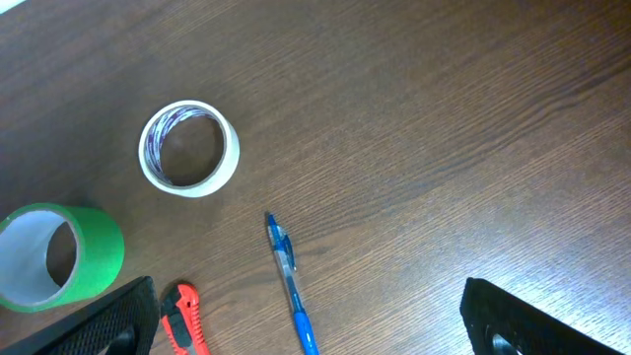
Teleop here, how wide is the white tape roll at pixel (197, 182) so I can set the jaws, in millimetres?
90 mm

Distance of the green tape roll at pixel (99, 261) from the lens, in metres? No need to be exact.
0.28 m

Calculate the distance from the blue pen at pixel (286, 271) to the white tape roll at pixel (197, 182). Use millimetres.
113 mm

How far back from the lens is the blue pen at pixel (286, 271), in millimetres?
288 mm

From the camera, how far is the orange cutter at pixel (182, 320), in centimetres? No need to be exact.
28 cm

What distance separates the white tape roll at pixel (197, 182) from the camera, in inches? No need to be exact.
11 in

